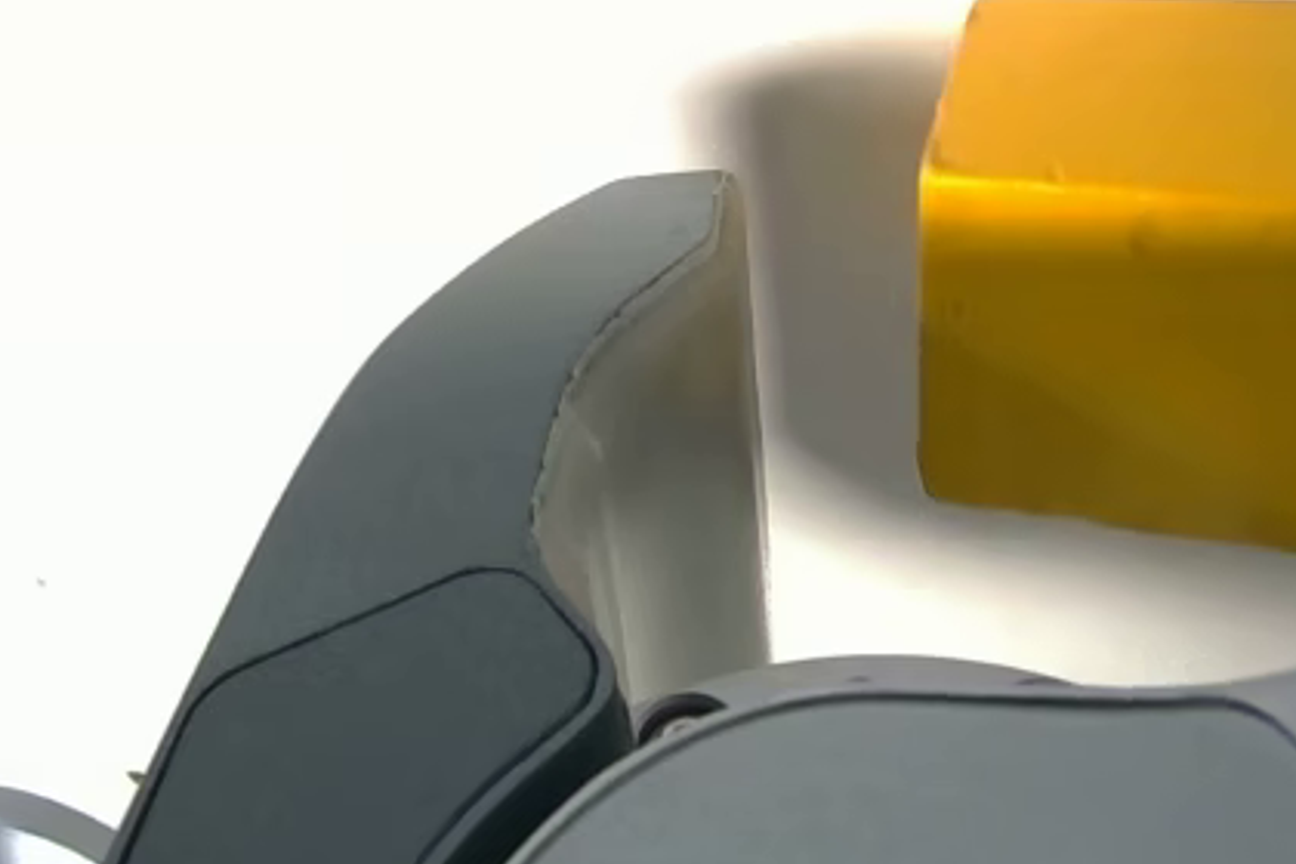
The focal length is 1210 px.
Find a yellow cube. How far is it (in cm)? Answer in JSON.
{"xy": [1158, 276], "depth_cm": 10.0}
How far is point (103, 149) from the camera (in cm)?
19.1
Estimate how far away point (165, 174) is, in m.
0.19
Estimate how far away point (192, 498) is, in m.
0.24
